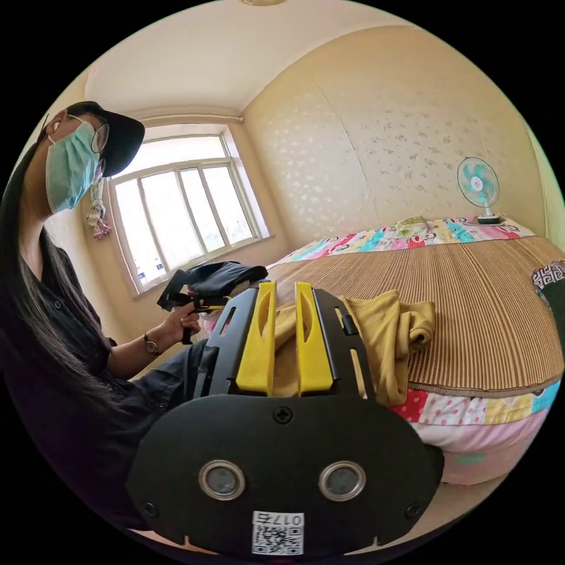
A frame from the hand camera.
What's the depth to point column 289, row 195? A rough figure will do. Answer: 1.9 meters
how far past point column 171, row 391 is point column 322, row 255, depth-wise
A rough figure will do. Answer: 0.9 meters
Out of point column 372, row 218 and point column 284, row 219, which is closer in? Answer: point column 372, row 218
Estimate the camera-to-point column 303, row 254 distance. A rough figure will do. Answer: 1.5 meters
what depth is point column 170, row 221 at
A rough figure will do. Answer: 1.5 meters
